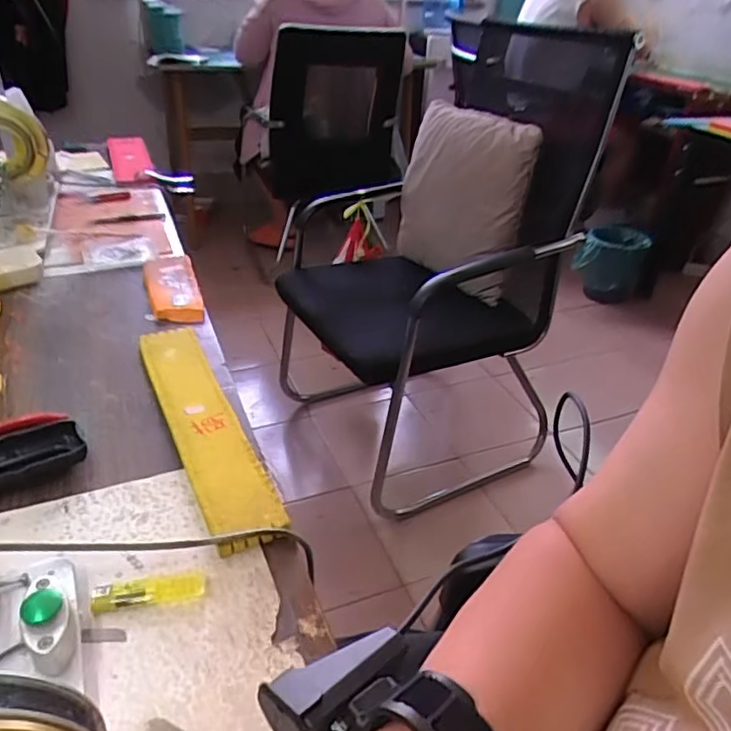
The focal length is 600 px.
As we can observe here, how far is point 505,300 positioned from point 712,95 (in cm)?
150.9

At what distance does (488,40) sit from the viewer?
1.545m

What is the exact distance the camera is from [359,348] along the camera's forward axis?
1.203 m

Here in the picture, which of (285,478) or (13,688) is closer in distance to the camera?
(13,688)

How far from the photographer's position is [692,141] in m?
2.011

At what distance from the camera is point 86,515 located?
50.2cm

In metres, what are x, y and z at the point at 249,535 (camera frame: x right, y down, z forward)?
(-0.092, 0.135, 0.478)

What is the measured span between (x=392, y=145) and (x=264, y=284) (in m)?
0.711

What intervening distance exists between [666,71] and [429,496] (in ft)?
6.559

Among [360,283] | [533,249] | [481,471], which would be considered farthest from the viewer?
[481,471]

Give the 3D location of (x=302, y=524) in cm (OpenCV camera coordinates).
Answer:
(-14.1, 35.5, 134.1)

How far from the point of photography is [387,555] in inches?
52.14

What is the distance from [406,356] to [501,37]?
3.242 ft

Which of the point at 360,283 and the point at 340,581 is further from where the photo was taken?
the point at 360,283

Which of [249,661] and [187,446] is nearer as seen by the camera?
[249,661]

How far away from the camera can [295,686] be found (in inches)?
11.57

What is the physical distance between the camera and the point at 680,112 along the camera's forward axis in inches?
87.25

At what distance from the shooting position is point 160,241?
3.059 feet

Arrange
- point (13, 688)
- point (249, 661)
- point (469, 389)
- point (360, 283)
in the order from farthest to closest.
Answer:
point (469, 389) → point (360, 283) → point (249, 661) → point (13, 688)

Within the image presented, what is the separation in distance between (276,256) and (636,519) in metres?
2.159

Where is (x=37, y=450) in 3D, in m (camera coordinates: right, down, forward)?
(-0.300, 0.078, 0.551)

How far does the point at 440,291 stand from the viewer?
44.33 inches

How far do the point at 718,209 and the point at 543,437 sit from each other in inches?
57.15
